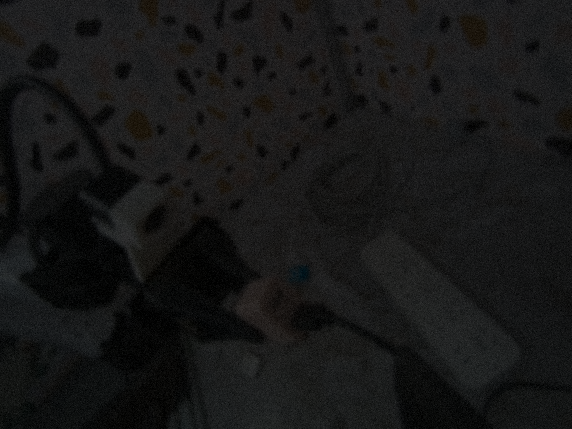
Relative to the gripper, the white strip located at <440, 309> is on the right.
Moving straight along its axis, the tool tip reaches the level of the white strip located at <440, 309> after 20cm.
